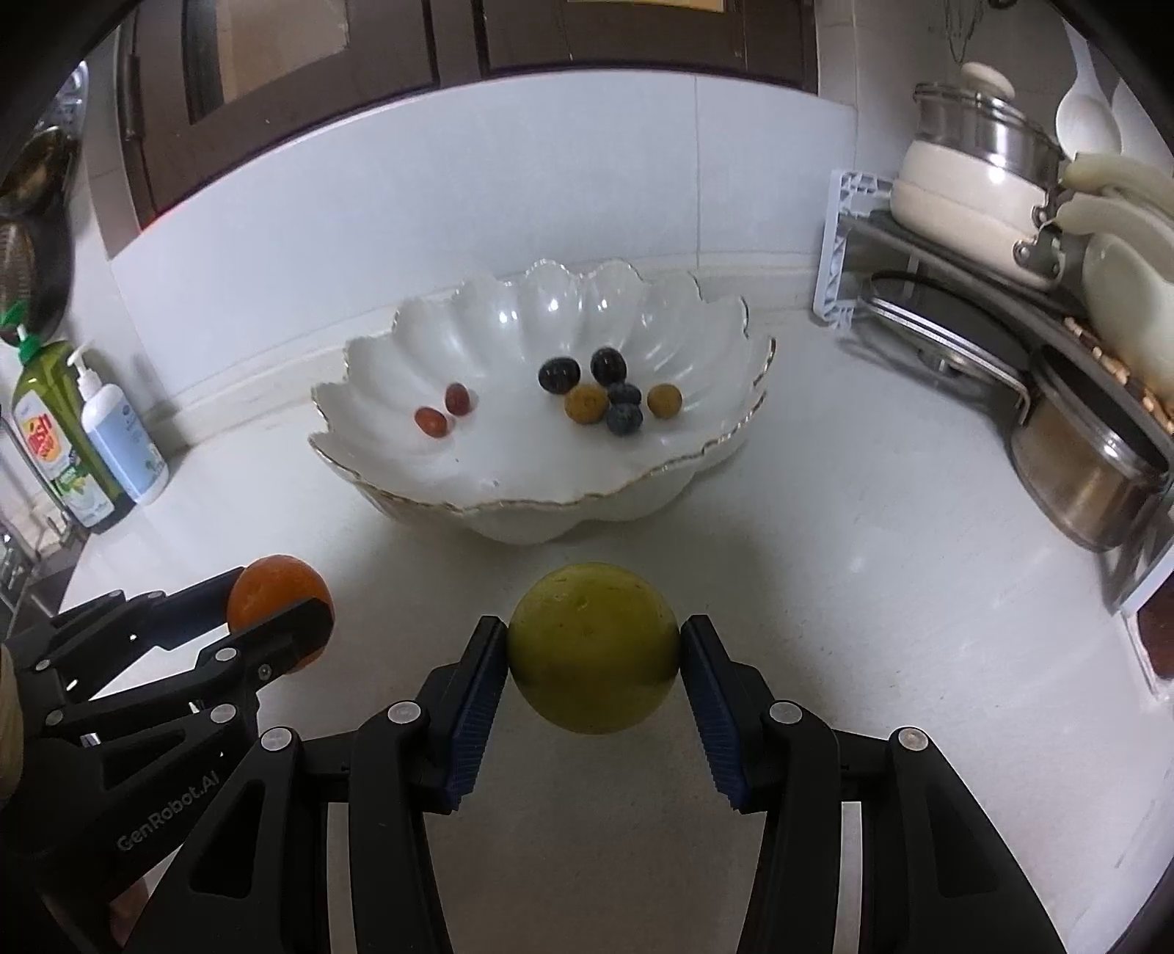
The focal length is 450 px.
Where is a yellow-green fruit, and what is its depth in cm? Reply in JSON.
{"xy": [593, 634], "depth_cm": 10.3}
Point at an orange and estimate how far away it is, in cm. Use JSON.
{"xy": [275, 581], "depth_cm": 13.0}
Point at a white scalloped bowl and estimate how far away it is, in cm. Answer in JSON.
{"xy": [515, 472], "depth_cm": 26.8}
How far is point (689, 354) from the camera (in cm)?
29.9
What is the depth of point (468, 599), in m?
0.218
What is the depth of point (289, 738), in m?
0.063
